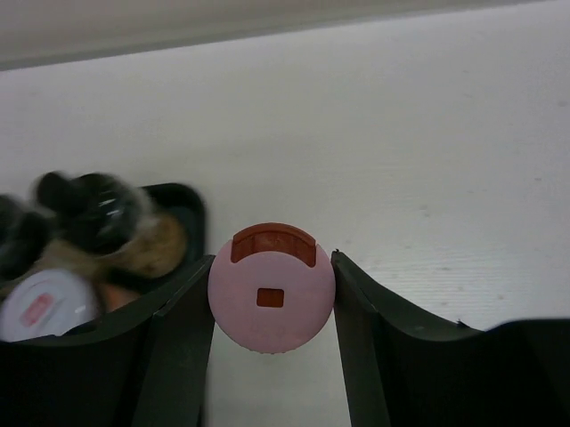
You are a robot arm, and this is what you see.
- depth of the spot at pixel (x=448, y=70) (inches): 14.7
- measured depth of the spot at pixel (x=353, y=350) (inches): 3.8
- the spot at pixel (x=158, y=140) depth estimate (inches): 15.5
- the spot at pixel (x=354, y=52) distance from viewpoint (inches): 15.7
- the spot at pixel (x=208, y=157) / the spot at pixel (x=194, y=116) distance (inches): 2.3
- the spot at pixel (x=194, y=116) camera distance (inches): 15.7
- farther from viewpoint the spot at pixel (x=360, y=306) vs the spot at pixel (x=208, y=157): spot at pixel (x=208, y=157)
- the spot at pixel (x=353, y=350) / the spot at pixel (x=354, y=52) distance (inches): 15.1
